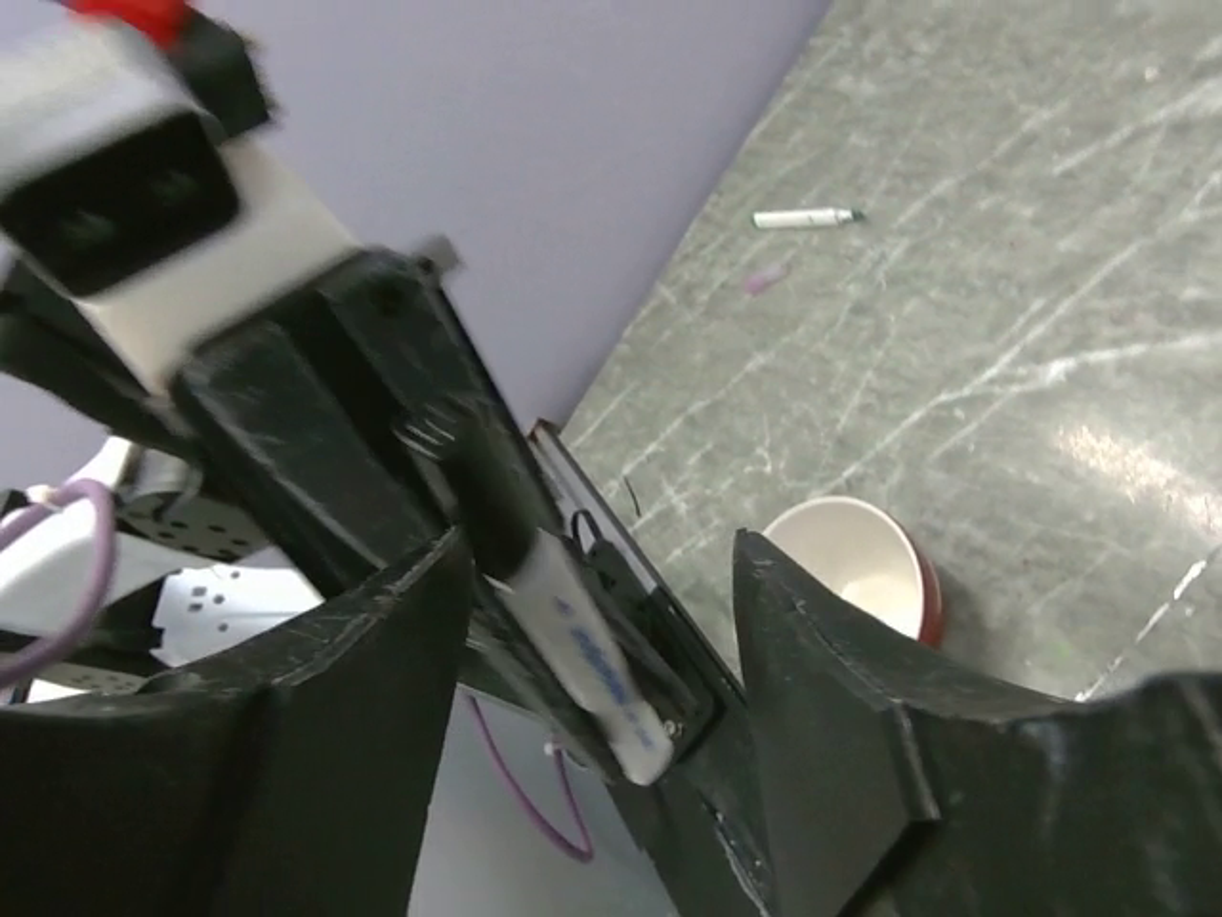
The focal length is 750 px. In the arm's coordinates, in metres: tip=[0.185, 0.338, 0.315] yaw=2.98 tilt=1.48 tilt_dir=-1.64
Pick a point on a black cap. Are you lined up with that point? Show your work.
Black cap: pixel (447, 434)
Going straight down, the gripper lands at: (1143, 751)
Offset right in the picture ≈ 0.021 m, ignoring height (the point only appears left of the landing spot because of the viewpoint)
Offset up in the picture ≈ -0.005 m, ignoring height (the point only appears above the landing spot because of the viewpoint)
Picture right, in the arm's axes = (cos(yaw), sin(yaw)) = (cos(2.98), sin(2.98)) = (-0.987, 0.161)
Picture up, in the arm's axes = (-sin(yaw), cos(yaw)) = (-0.161, -0.987)
Move = offset right × picture right + offset up × picture up = 0.021 × (-0.987, 0.161) + (-0.005) × (-0.161, -0.987) = (-0.020, 0.008) m
Goal = tip + move = (0.185, 0.338) + (-0.020, 0.008) = (0.165, 0.346) m
Distance to move = √((-0.020)² + 0.008²) = 0.022 m
Lined up (within 0.02 m)? 0.022 ≥ 0.02, so no
